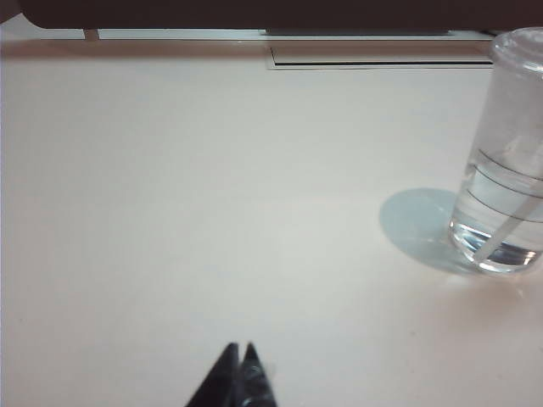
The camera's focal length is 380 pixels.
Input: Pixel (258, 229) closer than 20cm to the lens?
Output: no
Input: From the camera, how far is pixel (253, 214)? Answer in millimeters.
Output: Close to 326mm.
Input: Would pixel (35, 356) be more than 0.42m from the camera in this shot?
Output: no
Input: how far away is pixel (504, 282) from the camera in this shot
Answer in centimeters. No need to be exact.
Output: It's 27cm away.
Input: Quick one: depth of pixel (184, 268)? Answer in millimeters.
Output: Roughly 277mm.
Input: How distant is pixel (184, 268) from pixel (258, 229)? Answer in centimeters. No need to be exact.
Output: Roughly 7cm.
